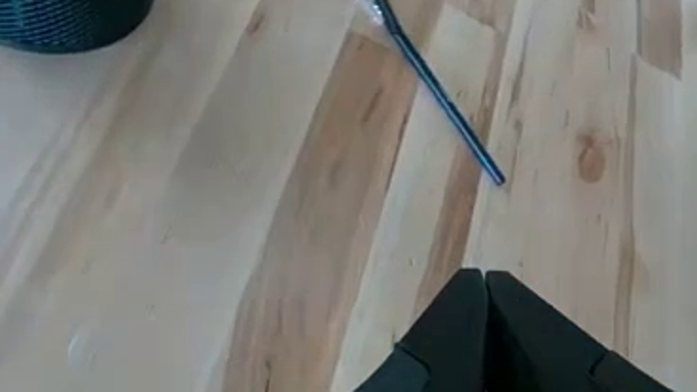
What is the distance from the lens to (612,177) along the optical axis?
1.091 ft

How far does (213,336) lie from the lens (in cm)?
23.5

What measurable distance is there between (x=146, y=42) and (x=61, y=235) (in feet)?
0.30

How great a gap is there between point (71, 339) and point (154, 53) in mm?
122

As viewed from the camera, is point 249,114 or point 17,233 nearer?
point 17,233

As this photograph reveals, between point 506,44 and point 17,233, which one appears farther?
point 506,44

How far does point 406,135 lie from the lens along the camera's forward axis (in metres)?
0.30

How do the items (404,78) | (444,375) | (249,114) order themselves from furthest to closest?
(404,78) > (249,114) > (444,375)

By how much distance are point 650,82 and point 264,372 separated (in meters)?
0.30

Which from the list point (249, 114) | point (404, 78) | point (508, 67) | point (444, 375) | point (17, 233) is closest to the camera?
point (444, 375)

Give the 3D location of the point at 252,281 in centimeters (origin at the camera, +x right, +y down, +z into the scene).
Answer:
(-3.6, 3.3, 24.8)

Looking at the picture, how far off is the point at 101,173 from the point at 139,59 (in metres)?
0.05

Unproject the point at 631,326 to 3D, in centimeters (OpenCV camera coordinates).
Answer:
(14.4, 6.7, 29.5)

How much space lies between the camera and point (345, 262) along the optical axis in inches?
10.33

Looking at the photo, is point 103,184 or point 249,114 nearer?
point 103,184

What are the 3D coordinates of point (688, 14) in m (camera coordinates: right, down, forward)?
(0.251, -0.135, 0.423)

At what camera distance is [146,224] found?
0.802 ft

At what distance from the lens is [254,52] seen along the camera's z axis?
0.29 m

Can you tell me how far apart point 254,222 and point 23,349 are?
89 mm

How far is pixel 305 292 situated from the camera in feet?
0.83

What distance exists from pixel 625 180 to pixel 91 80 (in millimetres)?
273

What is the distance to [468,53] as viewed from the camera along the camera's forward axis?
334mm

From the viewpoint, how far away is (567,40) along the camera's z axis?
0.37 m
